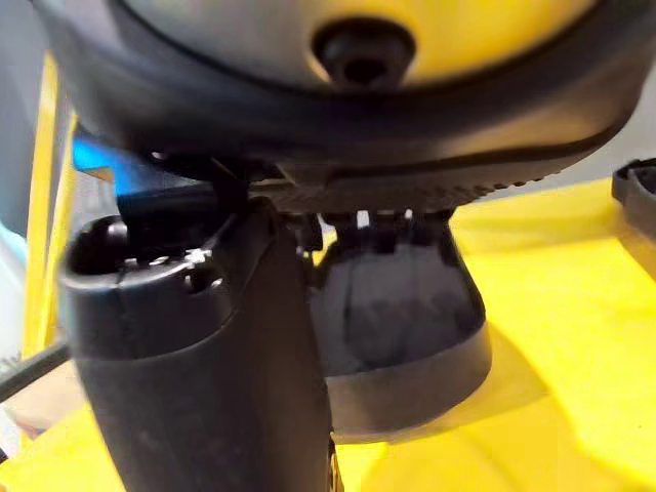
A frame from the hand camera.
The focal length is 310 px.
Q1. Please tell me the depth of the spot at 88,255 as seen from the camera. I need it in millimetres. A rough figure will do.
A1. 53 mm

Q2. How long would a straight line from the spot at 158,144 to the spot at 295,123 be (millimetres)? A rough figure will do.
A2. 25 mm

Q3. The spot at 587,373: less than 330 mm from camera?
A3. yes

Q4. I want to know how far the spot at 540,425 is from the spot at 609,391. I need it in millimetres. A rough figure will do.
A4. 38 mm

